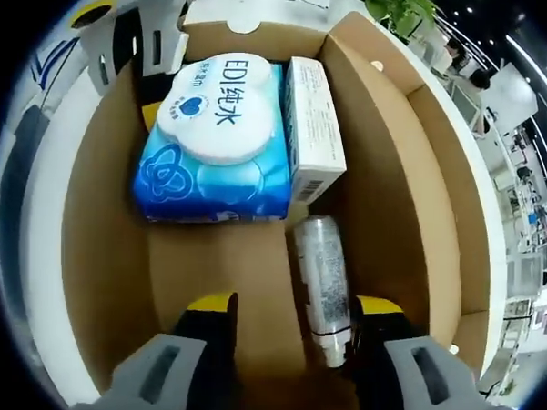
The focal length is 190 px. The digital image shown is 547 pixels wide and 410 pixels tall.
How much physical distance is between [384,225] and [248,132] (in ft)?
0.279

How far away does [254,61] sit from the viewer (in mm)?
118

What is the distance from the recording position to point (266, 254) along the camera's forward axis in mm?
137

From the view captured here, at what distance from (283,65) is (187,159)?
0.126m

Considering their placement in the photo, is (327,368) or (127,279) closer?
(127,279)

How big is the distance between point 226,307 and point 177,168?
75 millimetres

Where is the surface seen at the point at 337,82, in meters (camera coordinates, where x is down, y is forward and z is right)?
(-0.091, 0.115, 0.045)

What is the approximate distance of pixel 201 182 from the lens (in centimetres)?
9.3

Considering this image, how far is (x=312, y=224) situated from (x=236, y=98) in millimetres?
91

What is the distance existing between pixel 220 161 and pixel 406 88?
0.814ft

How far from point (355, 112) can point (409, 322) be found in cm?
12.2

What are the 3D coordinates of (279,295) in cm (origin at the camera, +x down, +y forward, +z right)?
(6.6, 13.0, 0.4)

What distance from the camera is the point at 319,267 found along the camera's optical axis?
0.110 metres

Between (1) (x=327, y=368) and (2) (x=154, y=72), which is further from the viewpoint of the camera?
(1) (x=327, y=368)

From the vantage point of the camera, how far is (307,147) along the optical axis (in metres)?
0.096

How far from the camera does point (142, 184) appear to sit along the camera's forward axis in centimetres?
8.9

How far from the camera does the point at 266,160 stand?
0.326 feet

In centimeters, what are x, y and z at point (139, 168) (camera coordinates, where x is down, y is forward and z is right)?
(-2.1, 8.9, -7.6)

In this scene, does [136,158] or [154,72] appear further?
[136,158]

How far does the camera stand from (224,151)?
0.090 m

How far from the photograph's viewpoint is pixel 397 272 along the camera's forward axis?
7.6 cm
